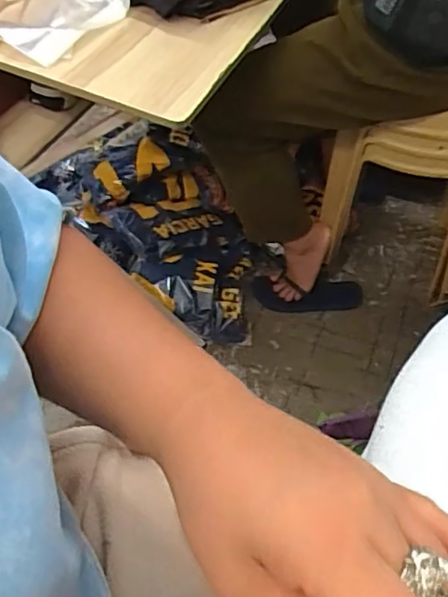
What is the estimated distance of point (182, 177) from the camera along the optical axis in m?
1.371

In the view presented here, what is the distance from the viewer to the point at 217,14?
80.2cm

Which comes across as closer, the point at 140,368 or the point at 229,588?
the point at 229,588

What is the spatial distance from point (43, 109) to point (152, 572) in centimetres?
99.3

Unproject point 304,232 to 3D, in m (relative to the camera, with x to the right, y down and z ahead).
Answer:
(0.171, -0.141, 1.190)

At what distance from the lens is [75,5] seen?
0.809m

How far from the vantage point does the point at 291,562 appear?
184mm

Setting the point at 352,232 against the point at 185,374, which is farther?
the point at 352,232

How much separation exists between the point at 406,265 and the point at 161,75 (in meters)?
0.835

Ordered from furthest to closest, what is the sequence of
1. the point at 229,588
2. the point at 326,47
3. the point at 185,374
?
1. the point at 326,47
2. the point at 185,374
3. the point at 229,588

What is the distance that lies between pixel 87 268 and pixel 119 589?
24.2 cm

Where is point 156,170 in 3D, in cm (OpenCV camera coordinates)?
(-15.8, -30.2, 133.6)

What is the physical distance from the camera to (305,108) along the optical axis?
88.7 centimetres

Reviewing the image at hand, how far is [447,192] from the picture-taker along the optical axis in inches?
55.97

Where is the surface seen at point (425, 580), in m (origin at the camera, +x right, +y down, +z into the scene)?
(0.066, 0.091, 0.187)

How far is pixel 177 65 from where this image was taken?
73.9cm

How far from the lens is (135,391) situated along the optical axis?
263 millimetres

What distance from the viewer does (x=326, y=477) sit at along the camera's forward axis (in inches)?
7.92

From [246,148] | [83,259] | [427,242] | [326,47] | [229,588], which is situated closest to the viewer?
[229,588]

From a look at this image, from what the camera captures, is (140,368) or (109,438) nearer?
(140,368)

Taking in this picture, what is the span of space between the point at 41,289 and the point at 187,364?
3.82 inches

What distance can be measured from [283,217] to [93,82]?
0.547 m

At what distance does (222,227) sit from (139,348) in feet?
3.375
